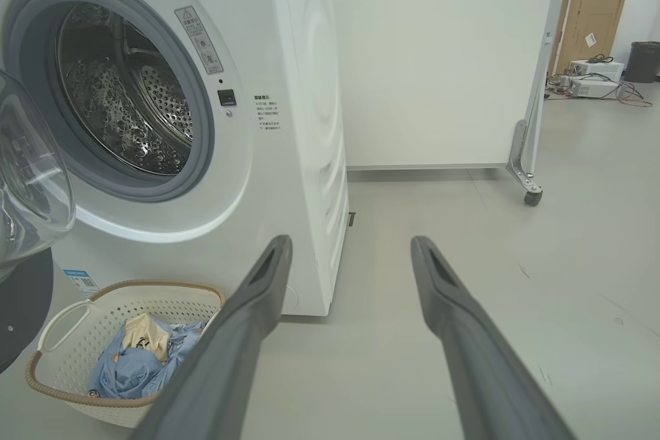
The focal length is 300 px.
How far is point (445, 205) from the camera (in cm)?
95.2
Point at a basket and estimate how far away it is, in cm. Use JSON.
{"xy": [184, 302], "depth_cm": 56.7}
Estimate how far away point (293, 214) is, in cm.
46.2
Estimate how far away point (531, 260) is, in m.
0.708
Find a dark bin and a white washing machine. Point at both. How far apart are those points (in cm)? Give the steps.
Dark bin: pixel (649, 52), depth ≈ 200.1 cm
White washing machine: pixel (181, 83), depth ≈ 39.4 cm
Gap across the image ≈ 263.6 cm
Depth gap = 200.1 − 39.4 = 160.7 cm
Total distance = √(gap across the image² + depth gap²) = √(263.6² + 160.7²) = 308.7 cm
